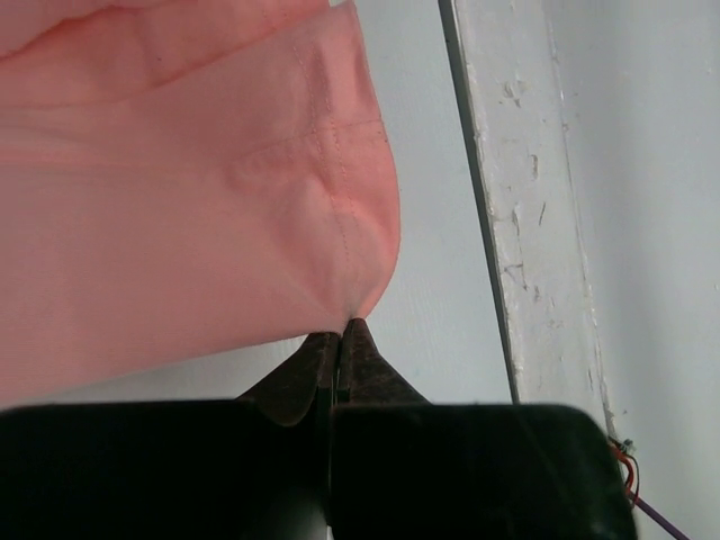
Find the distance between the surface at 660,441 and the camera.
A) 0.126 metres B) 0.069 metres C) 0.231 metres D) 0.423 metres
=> D) 0.423 metres
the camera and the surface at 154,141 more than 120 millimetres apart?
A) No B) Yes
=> B) Yes
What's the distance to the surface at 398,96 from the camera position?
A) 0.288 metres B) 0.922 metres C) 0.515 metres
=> A) 0.288 metres
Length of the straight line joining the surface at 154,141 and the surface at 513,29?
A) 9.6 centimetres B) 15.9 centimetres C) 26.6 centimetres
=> C) 26.6 centimetres
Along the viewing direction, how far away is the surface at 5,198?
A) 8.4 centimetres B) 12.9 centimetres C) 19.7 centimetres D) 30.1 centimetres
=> C) 19.7 centimetres
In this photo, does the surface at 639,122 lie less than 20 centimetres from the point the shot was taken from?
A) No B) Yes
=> A) No
